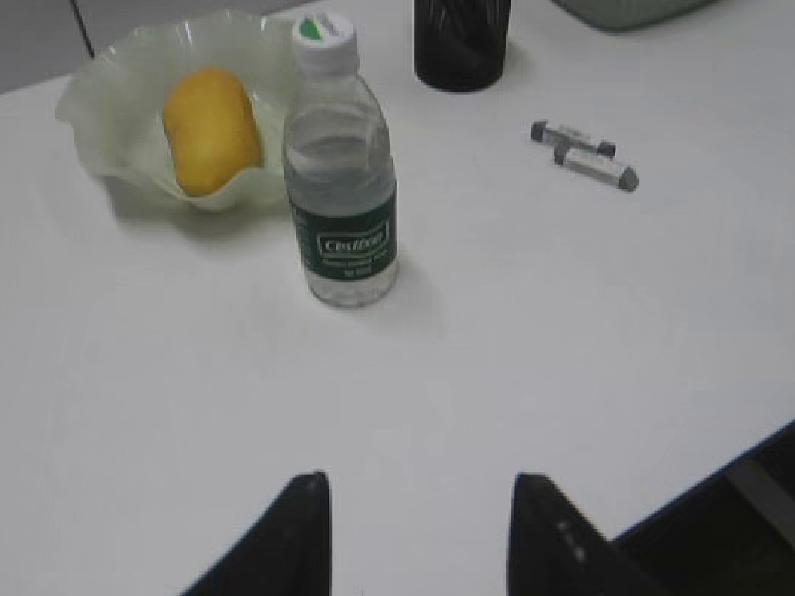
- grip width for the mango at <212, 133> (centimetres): 6.0
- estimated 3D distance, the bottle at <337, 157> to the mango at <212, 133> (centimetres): 15.4
